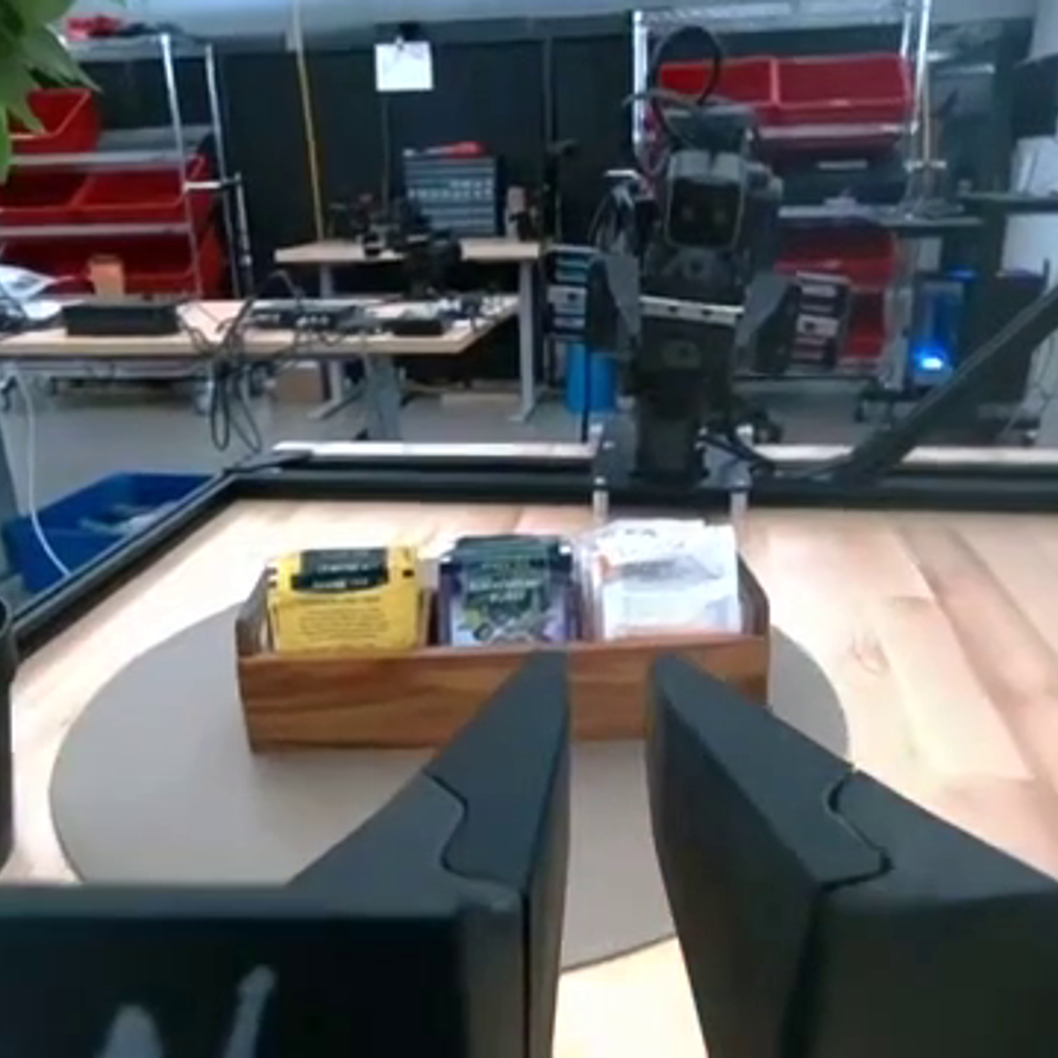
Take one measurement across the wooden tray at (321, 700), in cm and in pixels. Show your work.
Real size ≈ 23.9 cm
Opposite edges: (240, 666), (769, 653)
Size in pixels = √((769 - 240)² + (666 - 653)²) = 529 px
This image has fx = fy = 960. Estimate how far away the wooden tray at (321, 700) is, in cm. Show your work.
Depth = focal length × real size / size in pixels = 960 × 23.9 / 529 = 43.4 cm
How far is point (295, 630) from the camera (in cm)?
43.2
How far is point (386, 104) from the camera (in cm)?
436.6
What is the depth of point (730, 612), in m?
0.45
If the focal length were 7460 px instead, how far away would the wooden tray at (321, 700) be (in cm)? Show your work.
Depth = focal length × real size / size in pixels = 7460 × 23.9 / 529 = 337.0 cm
